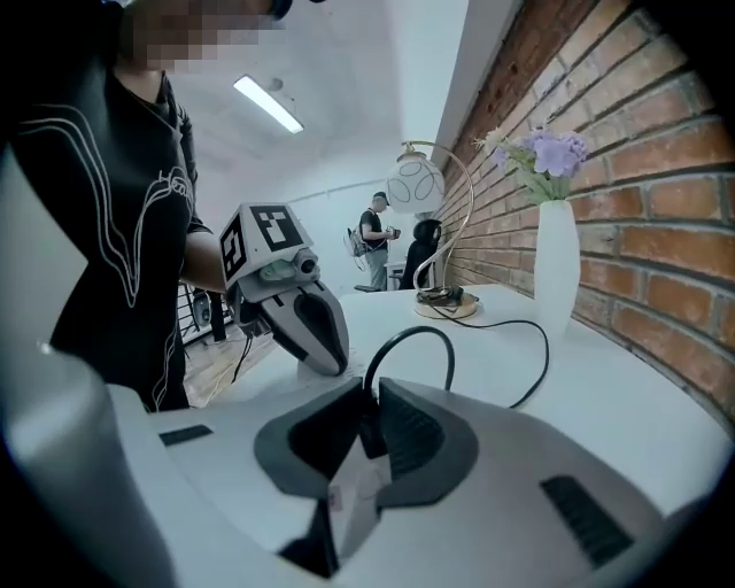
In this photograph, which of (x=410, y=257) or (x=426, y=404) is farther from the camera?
(x=410, y=257)

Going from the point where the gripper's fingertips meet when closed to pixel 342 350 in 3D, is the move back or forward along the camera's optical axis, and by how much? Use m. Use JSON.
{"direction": "forward", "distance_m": 0.071}

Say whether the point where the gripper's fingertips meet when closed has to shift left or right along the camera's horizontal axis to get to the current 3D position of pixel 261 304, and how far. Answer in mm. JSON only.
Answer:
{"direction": "left", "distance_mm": 96}

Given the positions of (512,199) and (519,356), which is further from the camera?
(512,199)

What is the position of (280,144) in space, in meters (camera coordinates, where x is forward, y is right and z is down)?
(2.556, -1.737, -2.904)

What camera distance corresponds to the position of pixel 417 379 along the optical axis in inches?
7.55

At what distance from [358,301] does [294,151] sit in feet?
11.954

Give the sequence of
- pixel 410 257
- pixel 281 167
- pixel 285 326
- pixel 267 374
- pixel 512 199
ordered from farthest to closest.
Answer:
1. pixel 281 167
2. pixel 410 257
3. pixel 512 199
4. pixel 267 374
5. pixel 285 326

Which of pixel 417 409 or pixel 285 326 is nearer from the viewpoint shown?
pixel 417 409

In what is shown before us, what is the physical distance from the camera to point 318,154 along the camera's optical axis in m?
2.588

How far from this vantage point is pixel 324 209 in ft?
9.469

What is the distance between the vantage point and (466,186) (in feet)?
2.425

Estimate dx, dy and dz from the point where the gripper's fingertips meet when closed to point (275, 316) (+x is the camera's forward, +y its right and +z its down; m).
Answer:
(0.044, -0.082, -0.030)

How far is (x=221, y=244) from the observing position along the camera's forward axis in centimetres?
15.1

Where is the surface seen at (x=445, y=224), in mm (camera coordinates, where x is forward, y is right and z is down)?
(1309, 622, -558)

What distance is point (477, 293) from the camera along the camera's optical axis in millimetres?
500

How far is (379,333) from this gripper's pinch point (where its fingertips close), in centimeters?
23.0

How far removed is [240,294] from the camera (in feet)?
0.475

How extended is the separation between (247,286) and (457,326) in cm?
33.6

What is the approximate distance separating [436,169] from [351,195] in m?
2.866

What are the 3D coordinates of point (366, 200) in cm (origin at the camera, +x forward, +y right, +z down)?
(274.5, -4.3, -156.3)

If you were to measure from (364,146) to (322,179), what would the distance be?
94.6 centimetres

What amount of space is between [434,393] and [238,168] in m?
4.847

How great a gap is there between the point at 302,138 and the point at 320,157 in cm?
59.0

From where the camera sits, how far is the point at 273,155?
8.698ft

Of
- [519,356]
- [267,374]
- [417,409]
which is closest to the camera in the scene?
[417,409]

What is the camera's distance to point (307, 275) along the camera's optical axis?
0.640 feet
